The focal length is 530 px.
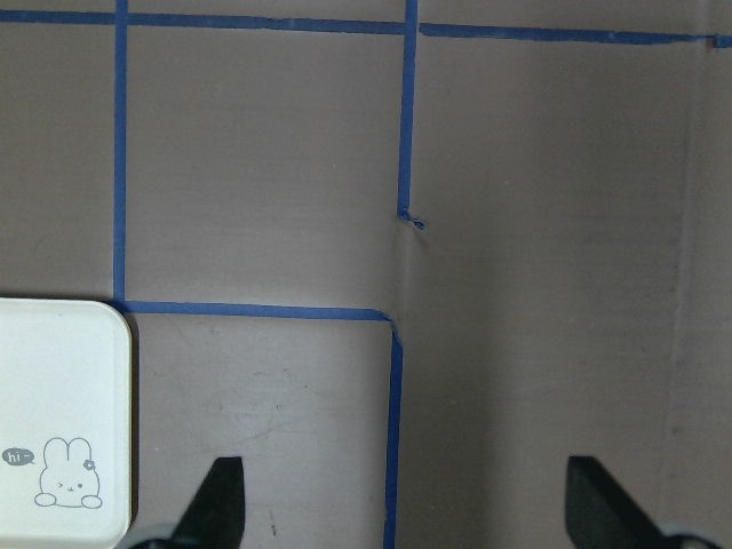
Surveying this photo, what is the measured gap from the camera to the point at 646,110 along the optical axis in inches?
17.53

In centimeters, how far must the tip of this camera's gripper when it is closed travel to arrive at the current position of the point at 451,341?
30.4

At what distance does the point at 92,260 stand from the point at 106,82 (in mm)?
150

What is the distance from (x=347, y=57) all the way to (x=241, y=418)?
1.052 ft

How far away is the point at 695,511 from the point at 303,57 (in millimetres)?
524

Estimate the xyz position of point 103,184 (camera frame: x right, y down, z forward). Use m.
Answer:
(-0.225, -0.078, 0.450)

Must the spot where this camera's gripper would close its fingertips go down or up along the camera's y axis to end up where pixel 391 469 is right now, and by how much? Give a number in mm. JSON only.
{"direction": "down", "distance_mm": 112}

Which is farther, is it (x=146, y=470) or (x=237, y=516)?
(x=146, y=470)

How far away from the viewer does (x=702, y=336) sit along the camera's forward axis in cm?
45.9

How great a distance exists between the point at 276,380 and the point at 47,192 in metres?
0.25

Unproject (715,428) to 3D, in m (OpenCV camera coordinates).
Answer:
(0.305, 0.133, 0.465)

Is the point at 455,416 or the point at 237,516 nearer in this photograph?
the point at 237,516

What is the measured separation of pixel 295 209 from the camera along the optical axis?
17.78 inches

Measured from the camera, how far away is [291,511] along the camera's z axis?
470 millimetres

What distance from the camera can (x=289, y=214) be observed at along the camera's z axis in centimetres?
45.2

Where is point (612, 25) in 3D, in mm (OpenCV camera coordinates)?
(203, -209, 441)

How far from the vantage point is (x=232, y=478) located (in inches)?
5.25

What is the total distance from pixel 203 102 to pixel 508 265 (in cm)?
29.3

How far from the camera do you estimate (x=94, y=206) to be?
45.2cm

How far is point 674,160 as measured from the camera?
448 millimetres

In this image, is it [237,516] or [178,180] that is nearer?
[237,516]

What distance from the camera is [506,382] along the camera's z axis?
0.46 m

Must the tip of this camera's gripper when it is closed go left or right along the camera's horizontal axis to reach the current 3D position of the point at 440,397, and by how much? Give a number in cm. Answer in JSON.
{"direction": "right", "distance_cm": 5.0}

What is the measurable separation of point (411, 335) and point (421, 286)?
4.4 cm

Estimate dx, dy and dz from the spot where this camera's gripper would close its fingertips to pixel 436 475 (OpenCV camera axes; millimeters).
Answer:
(47, 117, 307)
